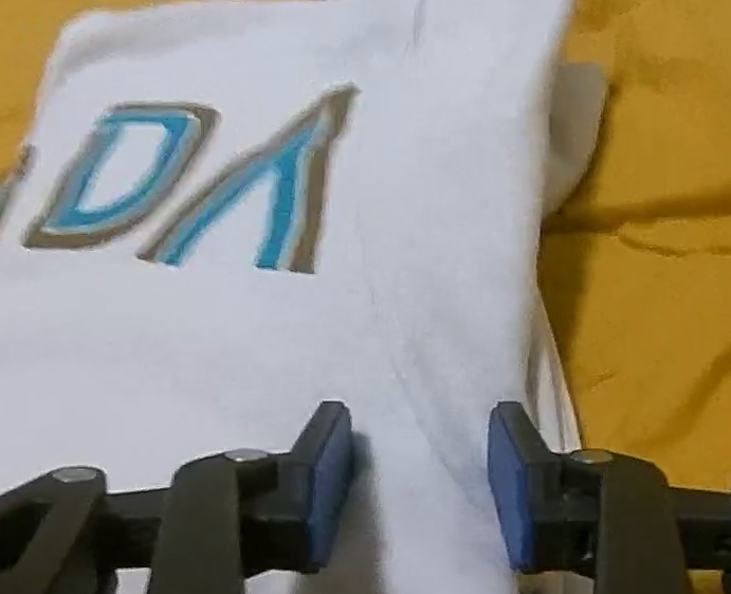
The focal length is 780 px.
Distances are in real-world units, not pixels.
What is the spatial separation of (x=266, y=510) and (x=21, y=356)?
16.0cm

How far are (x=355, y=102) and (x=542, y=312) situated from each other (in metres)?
0.107

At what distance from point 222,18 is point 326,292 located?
189 millimetres

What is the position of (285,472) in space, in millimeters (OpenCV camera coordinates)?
(-11, 24, 107)

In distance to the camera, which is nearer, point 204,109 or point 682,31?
point 682,31

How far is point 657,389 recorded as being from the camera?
0.177 meters

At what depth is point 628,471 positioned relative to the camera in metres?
0.095

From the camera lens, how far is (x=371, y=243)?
201 millimetres

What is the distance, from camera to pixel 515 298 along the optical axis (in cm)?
17.0

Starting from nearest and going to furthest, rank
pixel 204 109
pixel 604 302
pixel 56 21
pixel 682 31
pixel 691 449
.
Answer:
pixel 691 449 < pixel 604 302 < pixel 682 31 < pixel 204 109 < pixel 56 21

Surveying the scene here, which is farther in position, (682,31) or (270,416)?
(682,31)

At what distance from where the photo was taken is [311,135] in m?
0.251

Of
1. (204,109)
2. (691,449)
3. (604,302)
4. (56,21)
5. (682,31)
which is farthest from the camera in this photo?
(56,21)

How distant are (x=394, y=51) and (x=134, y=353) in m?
0.132

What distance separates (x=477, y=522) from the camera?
13.5 centimetres

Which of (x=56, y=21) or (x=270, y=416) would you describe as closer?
(x=270, y=416)

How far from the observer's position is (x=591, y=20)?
0.270 metres

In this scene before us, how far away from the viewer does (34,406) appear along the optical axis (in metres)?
0.211

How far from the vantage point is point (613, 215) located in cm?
21.6

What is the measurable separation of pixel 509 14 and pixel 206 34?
15.4 cm

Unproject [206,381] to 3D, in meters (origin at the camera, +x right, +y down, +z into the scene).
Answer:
(-0.037, 0.020, 0.179)

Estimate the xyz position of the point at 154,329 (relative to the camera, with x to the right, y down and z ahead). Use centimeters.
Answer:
(-5.9, 1.0, 21.4)

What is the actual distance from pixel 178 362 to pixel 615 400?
10.6 centimetres
